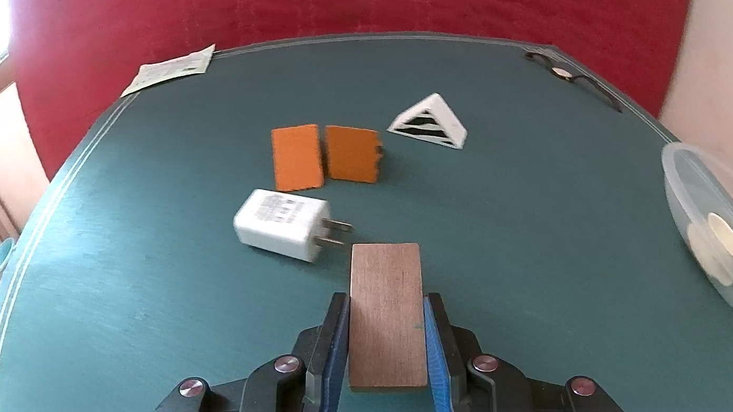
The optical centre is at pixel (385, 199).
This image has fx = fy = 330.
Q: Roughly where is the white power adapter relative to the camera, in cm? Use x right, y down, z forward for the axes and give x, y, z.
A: (-4.6, 0.4, 14.8)
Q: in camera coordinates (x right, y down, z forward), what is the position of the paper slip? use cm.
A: (-35.9, -21.6, 35.8)
